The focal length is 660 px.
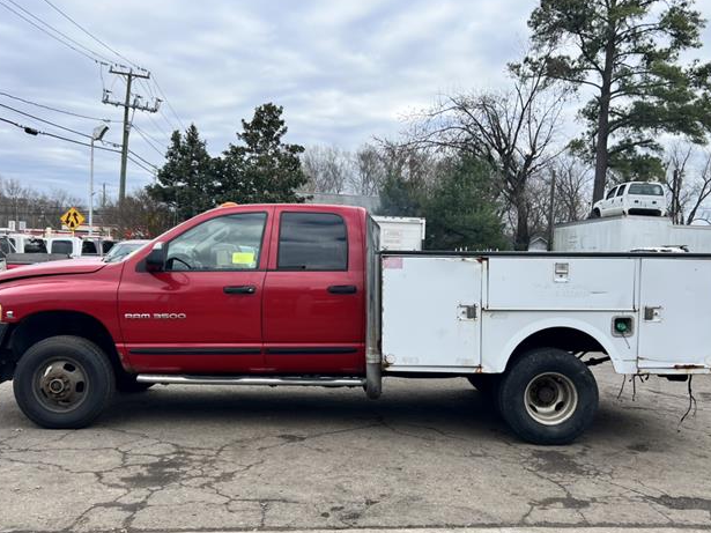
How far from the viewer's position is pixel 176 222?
34.4m

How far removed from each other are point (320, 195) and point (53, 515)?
47844 mm

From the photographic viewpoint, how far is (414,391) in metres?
8.09

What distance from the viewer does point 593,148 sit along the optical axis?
3373 cm

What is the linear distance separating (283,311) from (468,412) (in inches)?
96.8

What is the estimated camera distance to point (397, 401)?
7.46 m

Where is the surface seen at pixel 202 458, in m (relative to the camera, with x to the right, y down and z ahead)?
(-1.23, 1.55, 5.26)

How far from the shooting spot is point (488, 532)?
3.96 metres

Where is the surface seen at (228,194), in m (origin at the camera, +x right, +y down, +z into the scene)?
(-6.31, -3.54, 32.97)

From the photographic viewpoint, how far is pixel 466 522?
162 inches

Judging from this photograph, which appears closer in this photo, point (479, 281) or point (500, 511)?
point (500, 511)

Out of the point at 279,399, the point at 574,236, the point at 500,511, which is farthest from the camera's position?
the point at 574,236

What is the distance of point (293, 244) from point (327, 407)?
1.97 m

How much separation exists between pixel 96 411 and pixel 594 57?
31.0 meters

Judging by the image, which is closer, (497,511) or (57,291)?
(497,511)

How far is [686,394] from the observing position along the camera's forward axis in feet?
27.6

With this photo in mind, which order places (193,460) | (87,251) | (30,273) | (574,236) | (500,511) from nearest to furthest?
1. (500,511)
2. (193,460)
3. (30,273)
4. (87,251)
5. (574,236)

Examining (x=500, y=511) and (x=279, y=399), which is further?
(x=279, y=399)

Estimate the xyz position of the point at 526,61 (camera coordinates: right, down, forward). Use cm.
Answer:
(867, -1034, 3353)

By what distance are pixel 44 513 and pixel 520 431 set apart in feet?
12.4

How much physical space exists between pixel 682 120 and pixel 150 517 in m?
31.4

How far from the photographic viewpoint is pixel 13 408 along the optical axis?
6.85 m

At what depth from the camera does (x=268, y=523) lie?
4030 mm
